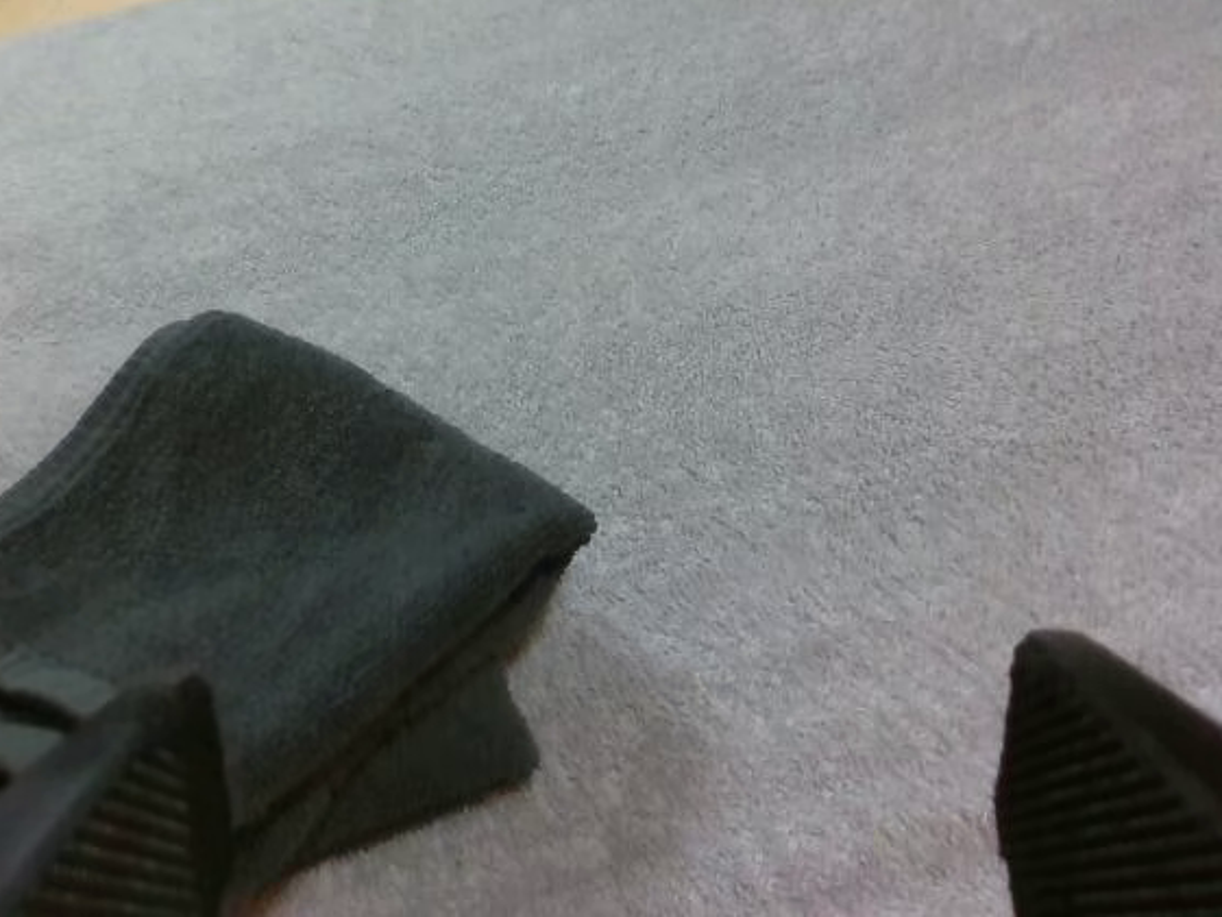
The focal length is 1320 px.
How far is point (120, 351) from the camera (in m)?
0.47
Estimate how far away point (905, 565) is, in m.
0.37
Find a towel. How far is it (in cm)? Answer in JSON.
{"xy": [251, 519], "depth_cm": 36.1}
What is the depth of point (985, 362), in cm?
41.1
